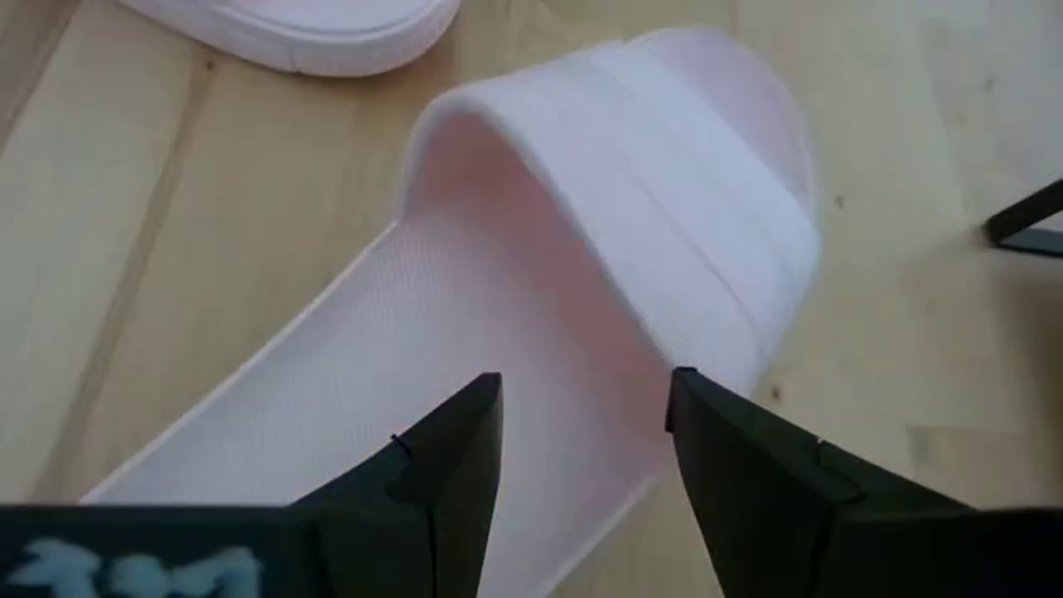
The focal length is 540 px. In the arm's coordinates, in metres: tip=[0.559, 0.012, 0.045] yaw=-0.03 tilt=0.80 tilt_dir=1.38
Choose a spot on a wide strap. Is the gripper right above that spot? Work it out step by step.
Wide strap: pixel (698, 150)
Spot straight below the gripper: (550, 429)
Error right in the image ≈ 0.029 m
Error up in the image ≈ 0.060 m
Image right, in the arm's axes = (cos(yaw), sin(yaw)) = (cos(-0.03), sin(-0.03)) = (1.000, -0.030)
Image up, in the arm's axes = (-sin(yaw), cos(yaw)) = (0.030, 1.000)
Move = error right × image right + error up × image up = 0.029 × (1.000, -0.030) + 0.060 × (0.030, 1.000) = (0.031, 0.059) m
Goal = tip + move = (0.559, 0.012) + (0.031, 0.059) = (0.590, 0.071) m
Length of the move = √(0.031² + 0.059²) = 0.067 m
Lined up (within 0.02 m)? 0.067 ≥ 0.02, so no
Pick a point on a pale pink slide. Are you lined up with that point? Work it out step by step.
Pale pink slide: pixel (548, 249)
Spot straight below the gripper: (550, 429)
Error right in the image ≈ -0.001 m
Error up in the image ≈ 0.049 m
Image right, in the arm's axes = (cos(yaw), sin(yaw)) = (cos(-0.03), sin(-0.03)) = (1.000, -0.030)
Image up, in the arm's axes = (-sin(yaw), cos(yaw)) = (0.030, 1.000)
Move = error right × image right + error up × image up = -0.001 × (1.000, -0.030) + 0.049 × (0.030, 1.000) = (0.000, 0.049) m
Goal = tip + move = (0.559, 0.012) + (0.000, 0.049) = (0.559, 0.061) m
Length of the move = √(0.000² + 0.049²) = 0.049 m
Lined up (within 0.02 m)? 0.049 ≥ 0.02, so no
